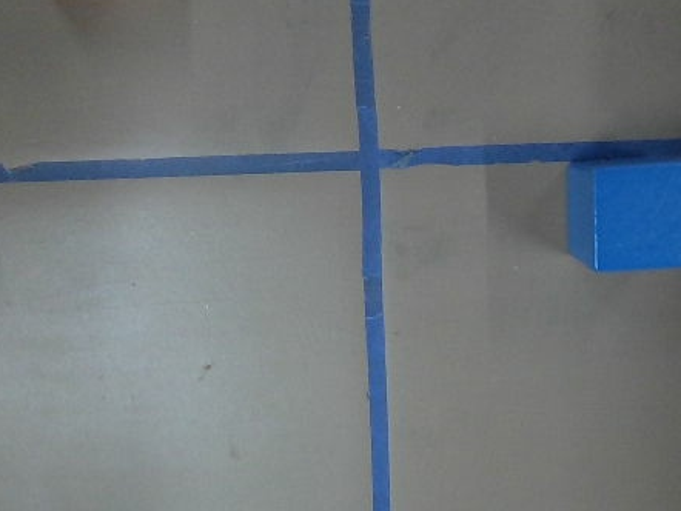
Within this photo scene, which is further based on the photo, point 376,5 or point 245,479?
point 245,479

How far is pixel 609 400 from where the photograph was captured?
39.0 cm

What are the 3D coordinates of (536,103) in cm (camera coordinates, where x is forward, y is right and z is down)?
(36.6, 10.1, -7.8)

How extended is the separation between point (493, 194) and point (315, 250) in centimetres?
9.9

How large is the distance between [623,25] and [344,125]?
0.488ft

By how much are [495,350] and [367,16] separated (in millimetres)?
187

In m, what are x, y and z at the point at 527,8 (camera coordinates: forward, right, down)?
(0.358, 0.093, -0.123)

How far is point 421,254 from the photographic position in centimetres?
38.2

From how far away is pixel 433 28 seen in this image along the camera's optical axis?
36.3cm

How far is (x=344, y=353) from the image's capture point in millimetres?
394

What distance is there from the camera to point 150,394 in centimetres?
40.4

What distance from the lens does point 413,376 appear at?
0.394 meters

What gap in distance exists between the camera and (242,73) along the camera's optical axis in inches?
14.64

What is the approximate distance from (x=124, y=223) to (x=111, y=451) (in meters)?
0.131

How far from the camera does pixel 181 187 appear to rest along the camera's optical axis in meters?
0.383

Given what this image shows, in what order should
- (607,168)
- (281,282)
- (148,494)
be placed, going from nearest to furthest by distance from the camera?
(607,168), (281,282), (148,494)

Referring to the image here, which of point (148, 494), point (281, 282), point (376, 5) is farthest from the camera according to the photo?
point (148, 494)

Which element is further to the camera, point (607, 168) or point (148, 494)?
point (148, 494)

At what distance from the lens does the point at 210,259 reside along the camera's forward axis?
1.276 ft

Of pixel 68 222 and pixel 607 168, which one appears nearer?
pixel 607 168

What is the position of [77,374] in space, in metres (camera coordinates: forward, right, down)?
(0.404, -0.145, 0.066)

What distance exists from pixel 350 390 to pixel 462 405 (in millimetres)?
64

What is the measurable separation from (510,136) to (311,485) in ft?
0.734
